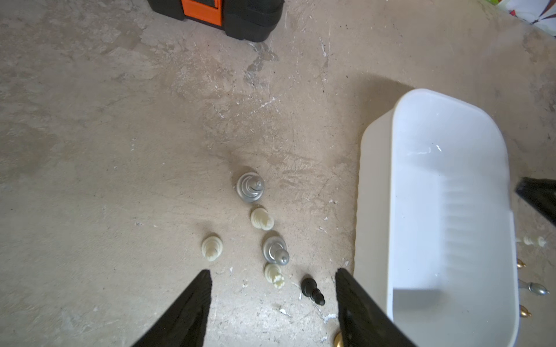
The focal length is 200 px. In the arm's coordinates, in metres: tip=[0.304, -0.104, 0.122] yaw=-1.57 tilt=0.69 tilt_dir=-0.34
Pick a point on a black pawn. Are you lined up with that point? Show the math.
Black pawn: pixel (309, 289)
Where the gripper would land if lowered straight down: (247, 242)
Error right in the image ≈ 0.064 m
Error up in the image ≈ -0.046 m
Image right, in the arm's axes = (cos(yaw), sin(yaw)) = (cos(-1.57), sin(-1.57)) = (0.001, -1.000)
Image up, in the arm's axes = (-sin(yaw), cos(yaw)) = (1.000, 0.001)
Move = error right × image right + error up × image up = 0.064 × (0.001, -1.000) + (-0.046) × (1.000, 0.001) = (-0.046, -0.064) m
New position = tip + move = (0.304, -0.104) + (-0.046, -0.064) = (0.258, -0.168) m
Distance to move = √((-0.046)² + (-0.064)²) = 0.079 m
Lined up (within 0.02 m)? 0.079 ≥ 0.02, so no
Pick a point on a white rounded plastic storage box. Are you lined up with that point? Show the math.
White rounded plastic storage box: pixel (437, 270)
Where the gripper would land if lowered straight down: (247, 242)
Error right in the image ≈ 0.249 m
Error up in the image ≈ -0.045 m
Image right, in the arm's axes = (cos(yaw), sin(yaw)) = (cos(-1.57), sin(-1.57)) = (0.001, -1.000)
Image up, in the arm's axes = (-sin(yaw), cos(yaw)) = (1.000, 0.001)
Move = error right × image right + error up × image up = 0.249 × (0.001, -1.000) + (-0.045) × (1.000, 0.001) = (-0.045, -0.249) m
New position = tip + move = (0.304, -0.104) + (-0.045, -0.249) = (0.259, -0.353) m
Distance to move = √((-0.045)² + (-0.249)²) = 0.253 m
Lined up (within 0.02 m)? 0.253 ≥ 0.02, so no
